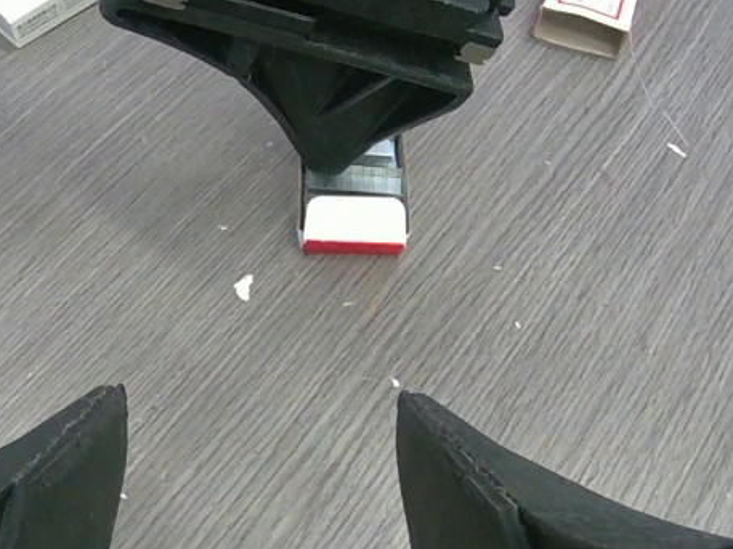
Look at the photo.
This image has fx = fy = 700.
**What side-to-side motion aligns the claw with the staple box at (586, 10) in mm?**
Roughly 136 millimetres right.

**gripper pushed 100 millimetres where it points... still short of the staple box at (586, 10)? (Y/N)**
Y.

